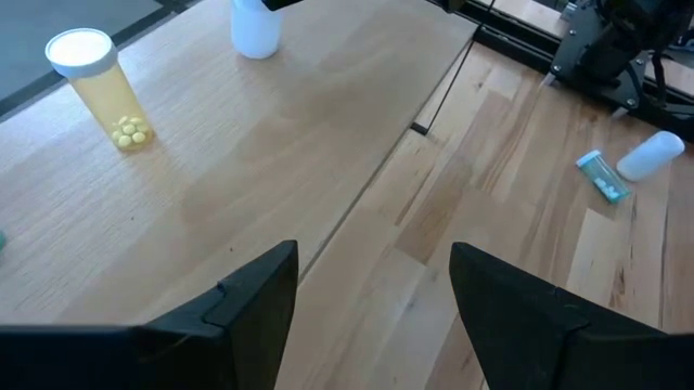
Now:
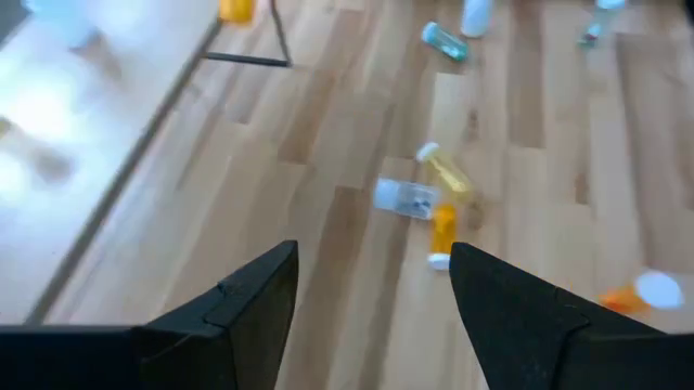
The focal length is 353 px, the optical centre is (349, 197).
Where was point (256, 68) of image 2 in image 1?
hidden
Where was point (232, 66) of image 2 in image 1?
hidden
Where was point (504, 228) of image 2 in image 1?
out of view
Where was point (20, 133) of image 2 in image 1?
[167, 164]
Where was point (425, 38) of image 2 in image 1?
[579, 163]
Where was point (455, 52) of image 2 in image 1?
[611, 192]
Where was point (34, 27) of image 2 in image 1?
[206, 19]
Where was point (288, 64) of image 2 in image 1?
[428, 133]
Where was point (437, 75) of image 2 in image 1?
[587, 211]
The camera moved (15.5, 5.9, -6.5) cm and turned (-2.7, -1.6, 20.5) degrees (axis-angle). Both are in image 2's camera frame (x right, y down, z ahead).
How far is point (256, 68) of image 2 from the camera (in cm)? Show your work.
In image 1: hidden, so can't triangulate
Depth ≈ 49.6 cm
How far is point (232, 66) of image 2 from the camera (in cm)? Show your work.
In image 1: hidden, so can't triangulate
Depth ≈ 50.3 cm
